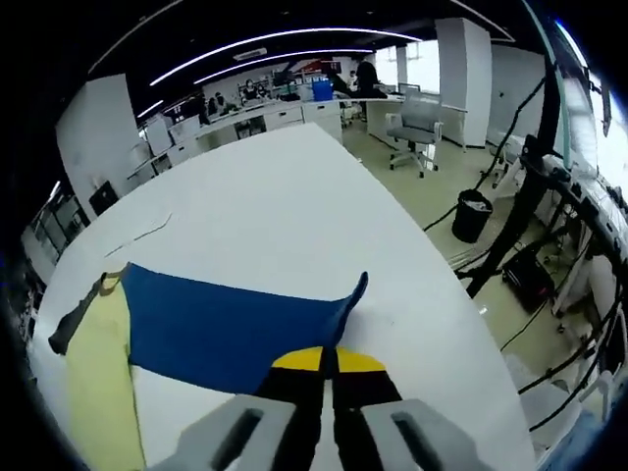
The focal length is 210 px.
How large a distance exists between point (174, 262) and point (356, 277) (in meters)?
0.28

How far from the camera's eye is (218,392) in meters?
0.13

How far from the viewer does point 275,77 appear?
366.9cm

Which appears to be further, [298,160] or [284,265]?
[298,160]

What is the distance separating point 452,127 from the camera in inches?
98.25

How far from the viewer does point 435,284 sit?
19.2cm

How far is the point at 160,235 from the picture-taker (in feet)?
1.10

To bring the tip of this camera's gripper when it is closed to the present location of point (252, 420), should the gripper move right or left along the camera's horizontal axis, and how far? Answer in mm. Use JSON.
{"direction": "left", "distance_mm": 35}

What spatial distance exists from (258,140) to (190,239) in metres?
0.54

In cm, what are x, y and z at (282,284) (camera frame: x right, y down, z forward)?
(-4.6, 3.6, 22.1)

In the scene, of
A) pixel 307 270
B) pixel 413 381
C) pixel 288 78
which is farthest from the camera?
pixel 288 78

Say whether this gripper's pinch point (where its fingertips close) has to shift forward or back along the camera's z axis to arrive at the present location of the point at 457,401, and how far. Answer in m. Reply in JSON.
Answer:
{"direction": "back", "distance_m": 0.022}

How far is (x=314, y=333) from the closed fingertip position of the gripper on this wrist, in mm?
48

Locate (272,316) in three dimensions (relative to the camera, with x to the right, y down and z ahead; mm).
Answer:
(-49, 61, 184)

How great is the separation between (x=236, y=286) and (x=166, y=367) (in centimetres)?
13.1

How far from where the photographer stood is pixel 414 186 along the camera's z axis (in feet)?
5.75

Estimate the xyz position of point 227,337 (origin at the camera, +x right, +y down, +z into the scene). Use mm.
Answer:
(-92, 81, 170)

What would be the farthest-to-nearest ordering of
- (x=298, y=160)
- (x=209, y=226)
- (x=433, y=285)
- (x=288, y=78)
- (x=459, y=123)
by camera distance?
(x=288, y=78)
(x=459, y=123)
(x=298, y=160)
(x=209, y=226)
(x=433, y=285)

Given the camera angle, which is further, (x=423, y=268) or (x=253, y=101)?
(x=253, y=101)

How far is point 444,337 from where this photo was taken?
146 mm

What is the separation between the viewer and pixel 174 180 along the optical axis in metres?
0.57

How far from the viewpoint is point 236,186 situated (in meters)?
0.41

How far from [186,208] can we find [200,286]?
0.27 m

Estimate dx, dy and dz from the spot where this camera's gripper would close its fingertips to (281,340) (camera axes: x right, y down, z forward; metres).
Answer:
(-0.049, 0.022, 0.038)

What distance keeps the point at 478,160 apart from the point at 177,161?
12.982ft
